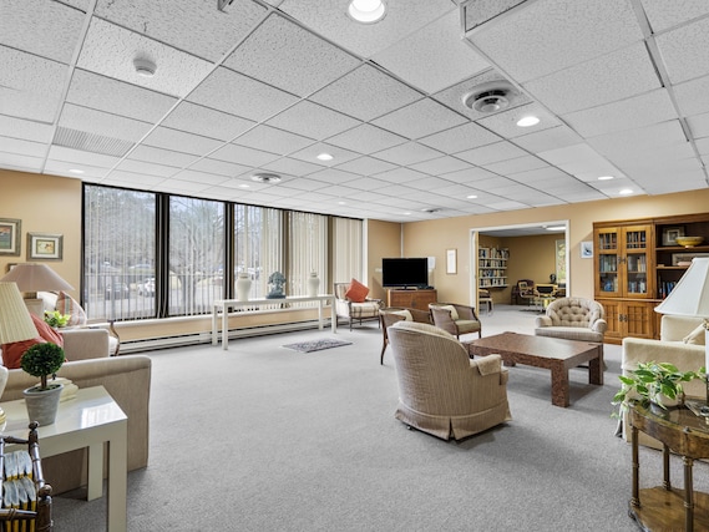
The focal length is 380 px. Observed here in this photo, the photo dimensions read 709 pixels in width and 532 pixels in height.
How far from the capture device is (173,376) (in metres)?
4.53

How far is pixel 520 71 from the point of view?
2339 millimetres

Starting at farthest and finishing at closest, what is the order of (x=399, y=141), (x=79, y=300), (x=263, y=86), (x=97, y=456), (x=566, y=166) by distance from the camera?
(x=79, y=300) > (x=566, y=166) > (x=399, y=141) > (x=263, y=86) > (x=97, y=456)

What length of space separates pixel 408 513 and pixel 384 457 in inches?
23.2

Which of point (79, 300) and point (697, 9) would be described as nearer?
point (697, 9)

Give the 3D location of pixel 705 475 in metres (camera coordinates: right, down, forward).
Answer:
(2.13, 1.27, 2.25)

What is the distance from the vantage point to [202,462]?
2487 millimetres

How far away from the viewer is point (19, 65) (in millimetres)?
2363

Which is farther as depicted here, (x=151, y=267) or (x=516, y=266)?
(x=516, y=266)

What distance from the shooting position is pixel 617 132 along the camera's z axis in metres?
3.38

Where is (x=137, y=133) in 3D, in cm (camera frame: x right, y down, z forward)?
(-203, -124, 356)

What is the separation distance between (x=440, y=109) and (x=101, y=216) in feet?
17.6

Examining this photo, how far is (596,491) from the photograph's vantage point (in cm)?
209

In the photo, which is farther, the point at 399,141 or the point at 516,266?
the point at 516,266

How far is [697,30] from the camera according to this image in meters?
1.92

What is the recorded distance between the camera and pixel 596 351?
12.9ft

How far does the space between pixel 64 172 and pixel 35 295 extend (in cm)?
171

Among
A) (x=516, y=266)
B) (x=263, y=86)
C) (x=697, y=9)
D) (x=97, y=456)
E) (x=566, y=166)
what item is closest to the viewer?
(x=697, y=9)

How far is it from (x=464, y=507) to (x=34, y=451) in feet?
6.26

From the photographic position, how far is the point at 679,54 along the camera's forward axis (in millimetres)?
2124

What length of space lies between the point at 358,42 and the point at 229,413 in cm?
306

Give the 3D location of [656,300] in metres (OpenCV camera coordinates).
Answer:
(4.69, 0.54, 5.79)

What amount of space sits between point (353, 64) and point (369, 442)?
2575mm
